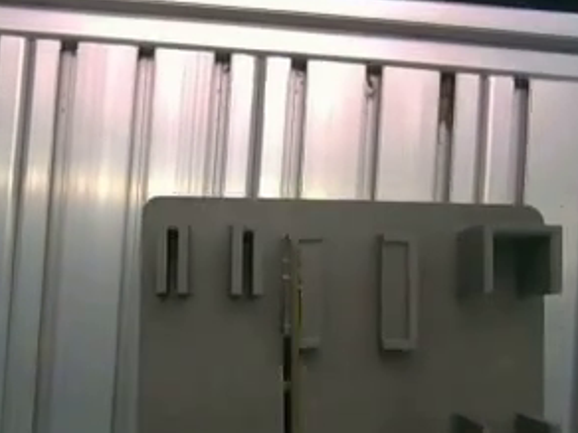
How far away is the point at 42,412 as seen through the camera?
38.3 cm

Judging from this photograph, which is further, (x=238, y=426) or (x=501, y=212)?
(x=501, y=212)

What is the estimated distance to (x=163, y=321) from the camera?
1.271 feet

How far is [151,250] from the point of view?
39.0cm

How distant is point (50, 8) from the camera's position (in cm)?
41.1

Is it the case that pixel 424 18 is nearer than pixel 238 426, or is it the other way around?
pixel 238 426

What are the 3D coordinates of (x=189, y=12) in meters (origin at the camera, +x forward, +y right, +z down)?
(0.418, -0.053, -0.106)

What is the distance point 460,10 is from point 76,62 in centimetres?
20.4

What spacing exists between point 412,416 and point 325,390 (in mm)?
46

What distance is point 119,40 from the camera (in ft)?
1.349

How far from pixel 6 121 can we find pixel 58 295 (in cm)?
9.3

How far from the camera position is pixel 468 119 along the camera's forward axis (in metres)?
0.426

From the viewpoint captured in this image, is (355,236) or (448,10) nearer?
(355,236)

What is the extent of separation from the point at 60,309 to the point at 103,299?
0.89 inches

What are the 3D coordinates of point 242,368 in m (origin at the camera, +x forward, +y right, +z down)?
(0.388, -0.023, 0.076)

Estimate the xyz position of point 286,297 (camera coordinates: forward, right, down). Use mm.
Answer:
(372, -2, 39)

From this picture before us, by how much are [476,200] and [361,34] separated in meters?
0.107

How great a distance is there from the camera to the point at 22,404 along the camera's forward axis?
38.2cm

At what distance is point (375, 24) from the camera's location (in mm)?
427

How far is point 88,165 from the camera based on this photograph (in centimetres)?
40.2

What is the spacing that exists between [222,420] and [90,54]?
0.655 feet
